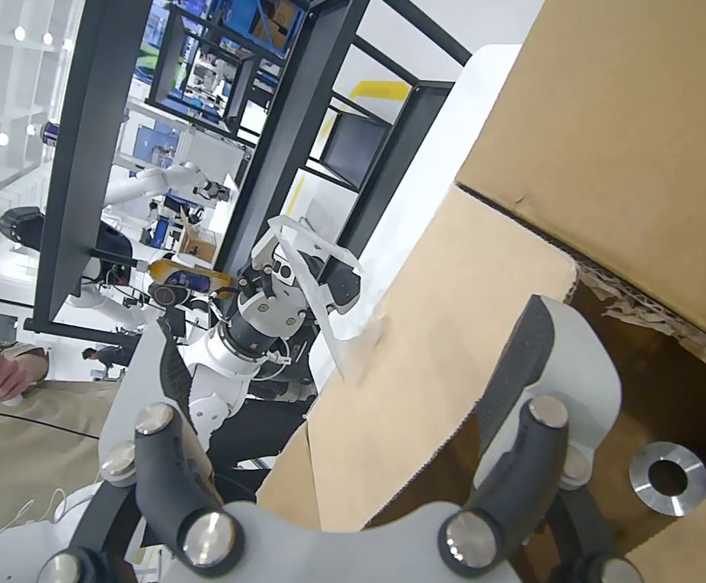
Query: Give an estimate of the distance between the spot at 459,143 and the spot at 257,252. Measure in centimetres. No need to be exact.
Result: 32 cm
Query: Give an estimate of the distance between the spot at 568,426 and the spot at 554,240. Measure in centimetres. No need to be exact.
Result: 10 cm
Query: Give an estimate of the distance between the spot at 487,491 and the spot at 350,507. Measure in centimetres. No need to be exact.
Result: 19 cm
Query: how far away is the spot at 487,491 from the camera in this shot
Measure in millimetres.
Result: 64 mm
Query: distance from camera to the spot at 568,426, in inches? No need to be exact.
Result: 3 in
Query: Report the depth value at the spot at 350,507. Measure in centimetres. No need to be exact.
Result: 23 cm
